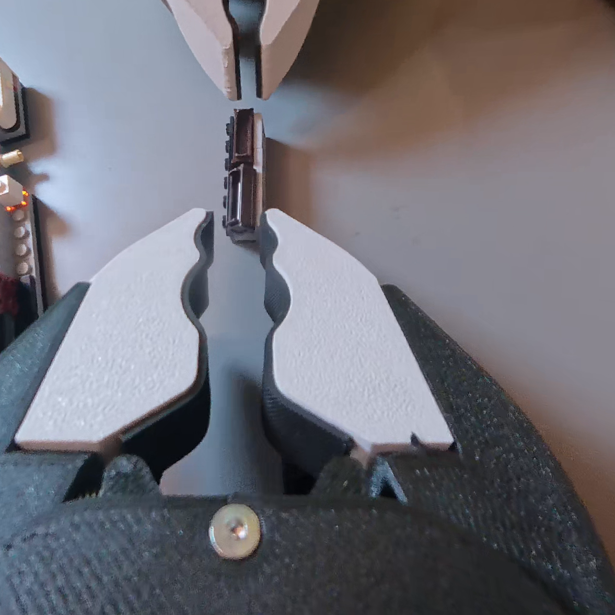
### Work out how far pixel [78, 448] is from the camera's viewpoint. Answer in a sentence.
The depth is 62 millimeters.

### Work out how far pixel [593, 465] is from the camera's viewpoint. Answer in a sentence.
The depth is 150 millimeters.

### Work out how far pixel [231, 425] is from the camera's viewpoint. Answer in a sentence.
The depth is 148 millimeters.

### Work out how far pixel [72, 41] is from the camera's viewpoint. Answer in a sentence.
The depth is 178 millimeters.

### Work out how far pixel [260, 462] is from the camera's viewpoint. Answer in a sentence.
The depth is 146 millimeters.

